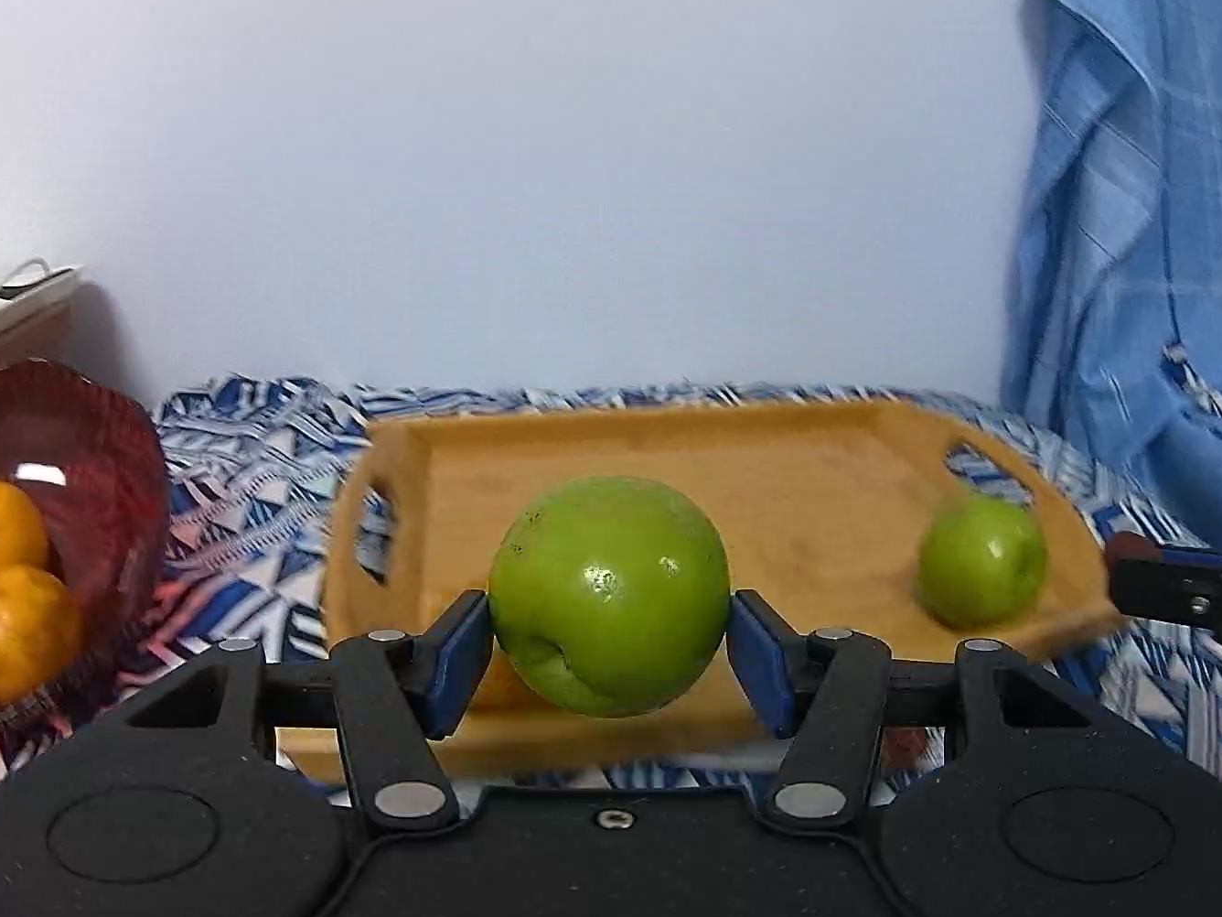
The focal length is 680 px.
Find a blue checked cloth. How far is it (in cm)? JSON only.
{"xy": [1178, 275], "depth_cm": 52.4}
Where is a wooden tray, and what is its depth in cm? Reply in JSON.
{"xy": [823, 501], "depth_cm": 36.3}
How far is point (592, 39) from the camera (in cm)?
49.0
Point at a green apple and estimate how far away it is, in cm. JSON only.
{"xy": [609, 580], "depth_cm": 12.7}
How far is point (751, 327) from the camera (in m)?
0.619
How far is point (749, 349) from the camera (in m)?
0.627
